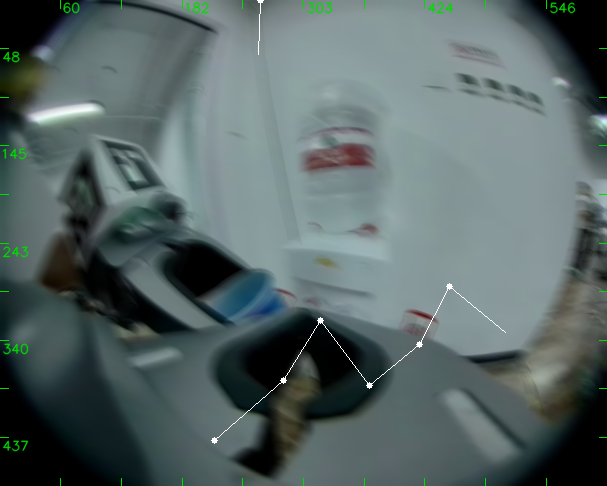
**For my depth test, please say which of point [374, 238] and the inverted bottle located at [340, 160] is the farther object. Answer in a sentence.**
That's point [374, 238].

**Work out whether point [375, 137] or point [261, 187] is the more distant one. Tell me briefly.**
Farther: point [261, 187]

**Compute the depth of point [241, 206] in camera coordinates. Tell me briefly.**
Roughly 77.9 cm.

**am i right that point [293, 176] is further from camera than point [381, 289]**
yes

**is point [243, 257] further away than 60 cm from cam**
yes

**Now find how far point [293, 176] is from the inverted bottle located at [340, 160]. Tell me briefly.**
Around 37.6 cm.

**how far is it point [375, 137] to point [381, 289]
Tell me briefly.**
Around 40.0 cm, point to point.

